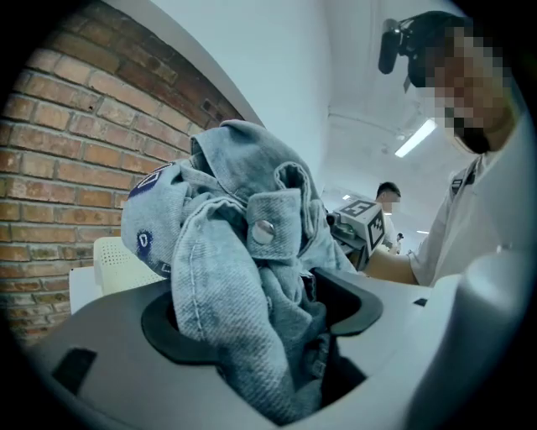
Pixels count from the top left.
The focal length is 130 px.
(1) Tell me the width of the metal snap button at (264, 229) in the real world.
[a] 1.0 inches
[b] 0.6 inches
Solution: [b] 0.6 inches
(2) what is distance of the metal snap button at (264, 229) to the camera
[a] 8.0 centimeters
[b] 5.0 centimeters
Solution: [a] 8.0 centimeters
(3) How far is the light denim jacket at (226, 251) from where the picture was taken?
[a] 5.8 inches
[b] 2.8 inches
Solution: [b] 2.8 inches
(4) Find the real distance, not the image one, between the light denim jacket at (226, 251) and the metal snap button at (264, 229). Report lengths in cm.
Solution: 2.7 centimeters.
